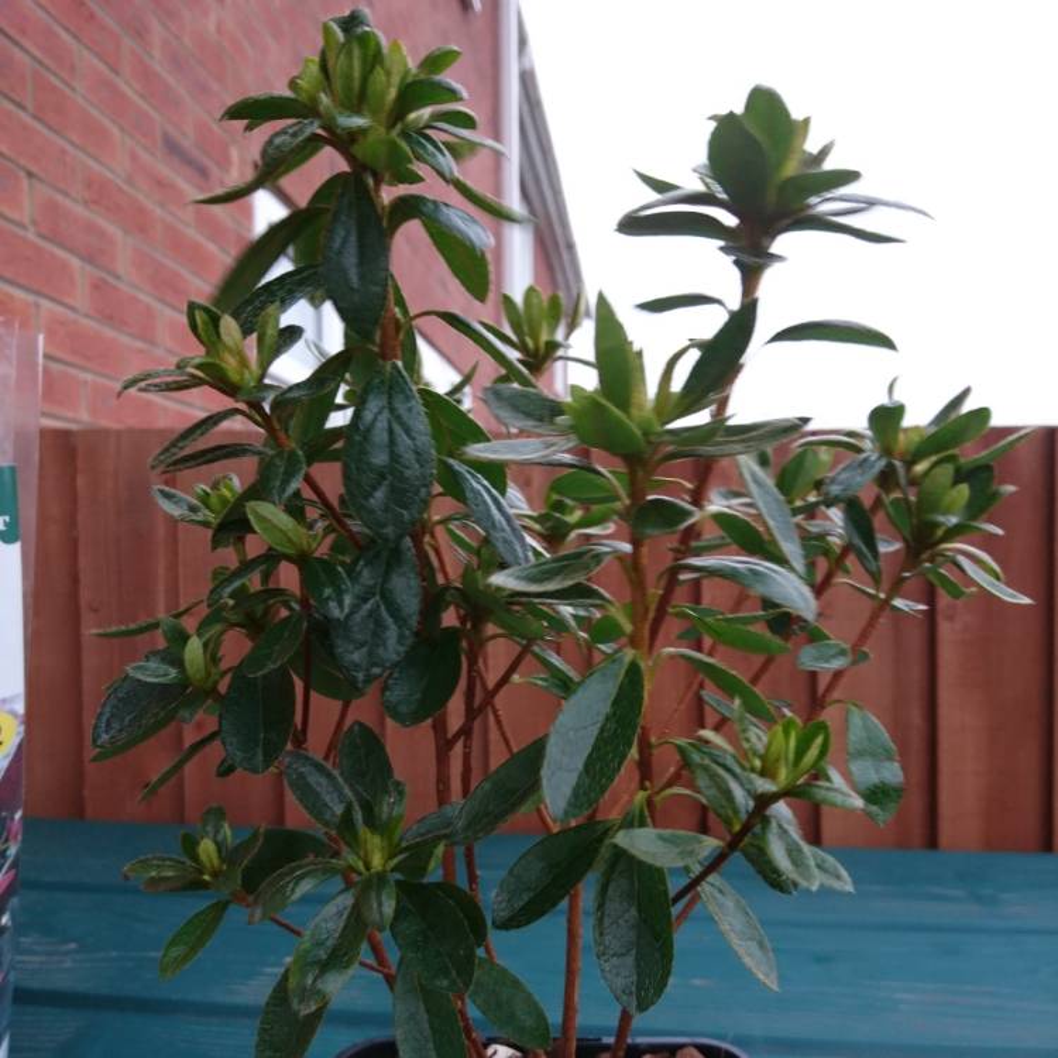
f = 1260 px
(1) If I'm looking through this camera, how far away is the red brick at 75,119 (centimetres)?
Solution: 180.4
